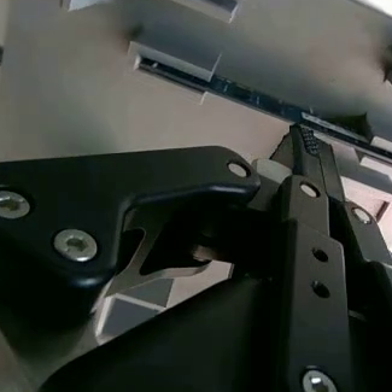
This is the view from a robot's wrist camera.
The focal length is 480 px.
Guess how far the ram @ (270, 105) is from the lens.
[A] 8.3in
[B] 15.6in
[A]
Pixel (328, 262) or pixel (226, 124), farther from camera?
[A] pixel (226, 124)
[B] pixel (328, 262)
[A]
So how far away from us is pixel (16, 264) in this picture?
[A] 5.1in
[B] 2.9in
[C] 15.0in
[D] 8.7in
[B]
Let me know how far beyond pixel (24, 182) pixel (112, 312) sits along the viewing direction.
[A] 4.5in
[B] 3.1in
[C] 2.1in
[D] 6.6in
[D]
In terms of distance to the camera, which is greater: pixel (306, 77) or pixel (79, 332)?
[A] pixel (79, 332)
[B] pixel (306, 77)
[B]
